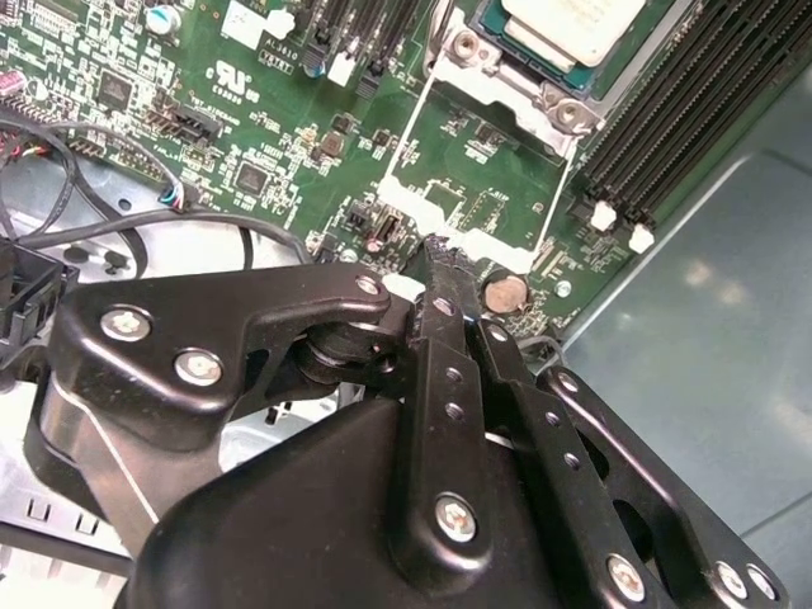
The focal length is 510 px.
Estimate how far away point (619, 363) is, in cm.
21.3
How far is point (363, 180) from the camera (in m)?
0.209
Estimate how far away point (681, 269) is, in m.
0.201
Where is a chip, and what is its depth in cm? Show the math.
Pixel: (114, 89)
Endpoints: (110, 108), (118, 76)
Size in the image = √((118 - 110)² + (108 - 76)²) = 33 px
True size ≈ 1.3 cm
Distance = focal length · true size / size in the image = 510 · 1.3 / 33 = 20.1 cm
